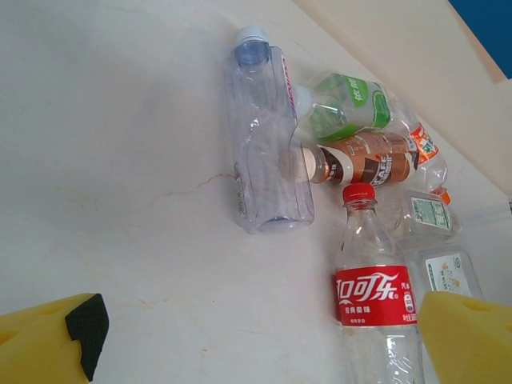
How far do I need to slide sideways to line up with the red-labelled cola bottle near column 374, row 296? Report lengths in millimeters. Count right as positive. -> 92
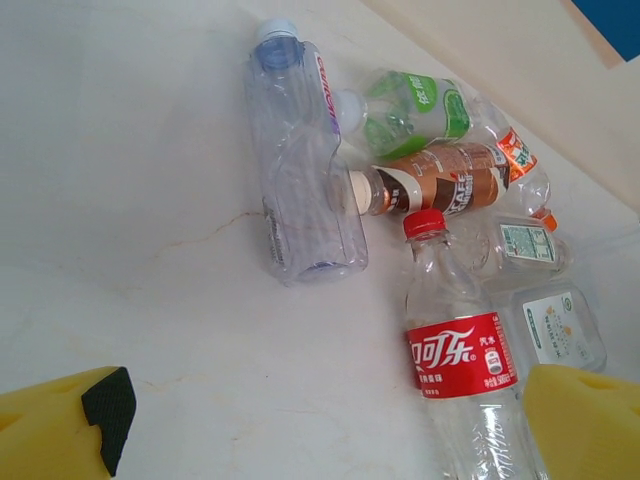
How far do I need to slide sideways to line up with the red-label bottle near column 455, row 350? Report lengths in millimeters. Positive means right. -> 81
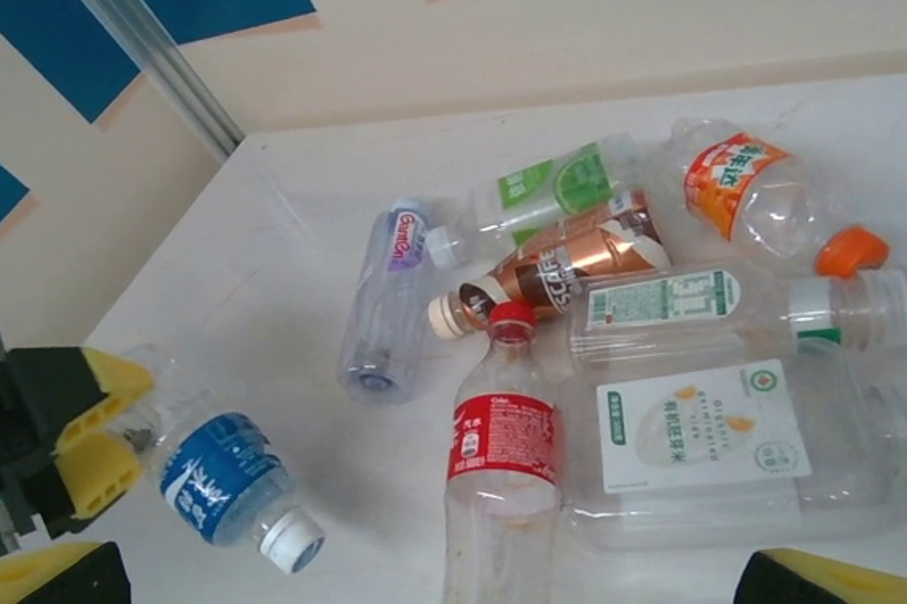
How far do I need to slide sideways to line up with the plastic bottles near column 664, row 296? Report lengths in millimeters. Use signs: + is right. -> 126
